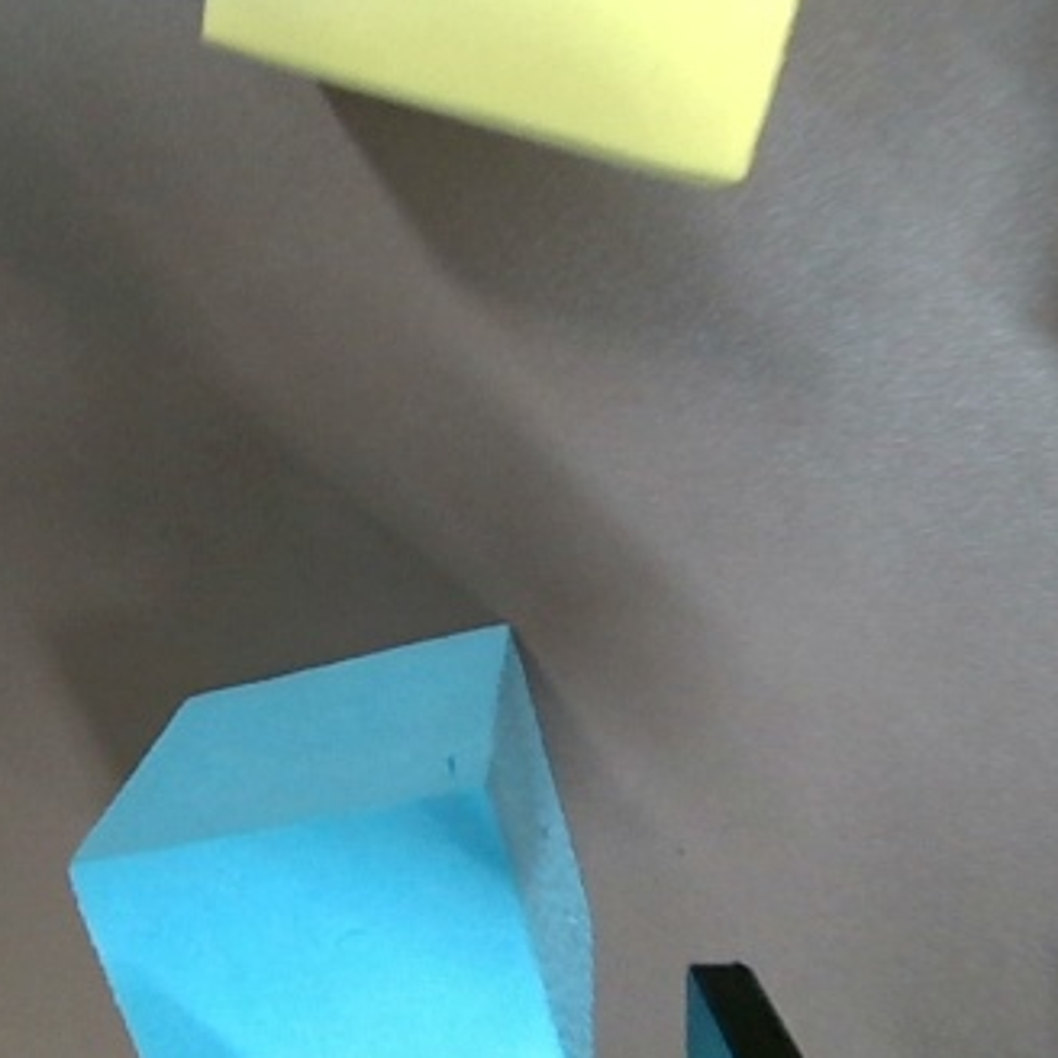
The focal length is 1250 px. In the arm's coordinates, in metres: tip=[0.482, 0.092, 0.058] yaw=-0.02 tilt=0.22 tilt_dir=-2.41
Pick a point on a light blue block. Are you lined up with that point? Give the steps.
Light blue block: pixel (340, 930)
Where the gripper would land: (325, 980)
Gap right in the picture: about 0.003 m
Gap up in the picture: about 0.007 m
Picture right, in the arm's axes = (cos(yaw), sin(yaw)) = (cos(-0.02), sin(-0.02)) = (1.000, -0.020)
Picture up, in the arm's axes = (-sin(yaw), cos(yaw)) = (0.020, 1.000)
Move = gap right * picture right + gap up * picture up = 0.003 * (1.000, -0.020) + 0.007 * (0.020, 1.000) = (0.003, 0.007) m
Goal = tip + move = (0.482, 0.092) + (0.003, 0.007) = (0.485, 0.099) m
Distance to move = sqrt(0.003^2 + 0.007^2) = 0.008 m
Lined up (within 0.02 m)? 0.008 < 0.02, so yes
